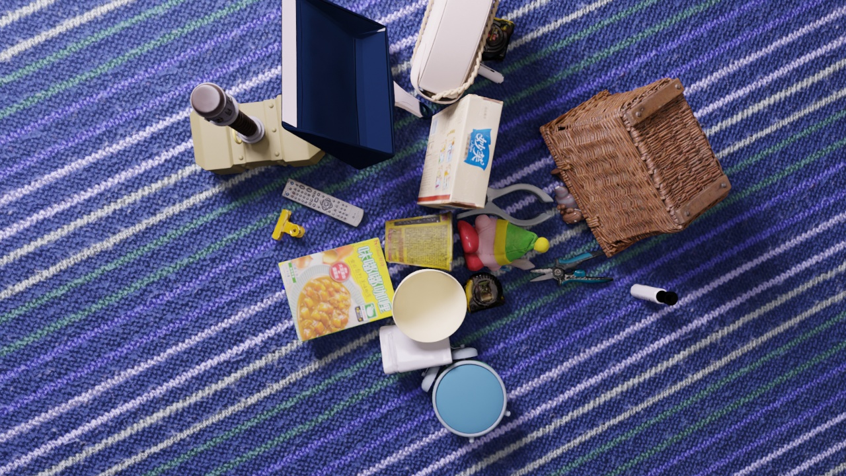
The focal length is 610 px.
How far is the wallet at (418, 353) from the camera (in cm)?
99.8
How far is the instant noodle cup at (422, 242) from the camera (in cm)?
98.2
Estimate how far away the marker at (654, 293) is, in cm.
100.6
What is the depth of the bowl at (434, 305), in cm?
97.9
